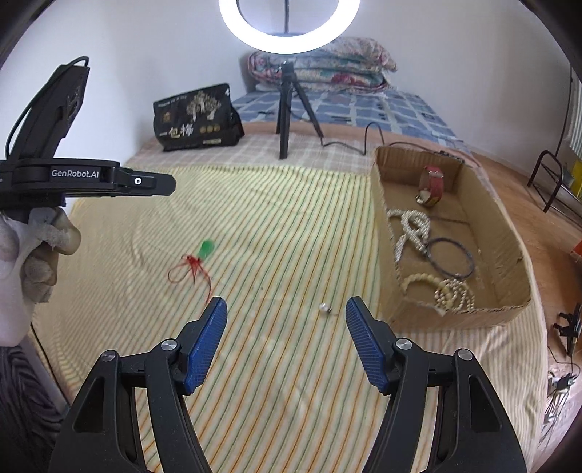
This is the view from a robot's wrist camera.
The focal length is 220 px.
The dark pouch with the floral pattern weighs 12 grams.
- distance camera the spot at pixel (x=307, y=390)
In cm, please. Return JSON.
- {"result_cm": 15.5}
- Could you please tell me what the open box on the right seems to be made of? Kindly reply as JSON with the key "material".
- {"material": "cardboard"}
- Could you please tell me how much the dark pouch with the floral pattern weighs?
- 12 grams
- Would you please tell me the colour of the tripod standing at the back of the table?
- The tripod is black.
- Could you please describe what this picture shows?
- A robot gripper is held over a table with a striped cloth, on which there are a few small items, an open box of accessories, a dark pouch and a tripod with a ring light.
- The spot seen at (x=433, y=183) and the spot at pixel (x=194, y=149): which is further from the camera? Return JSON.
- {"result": "spot at pixel (x=194, y=149)"}
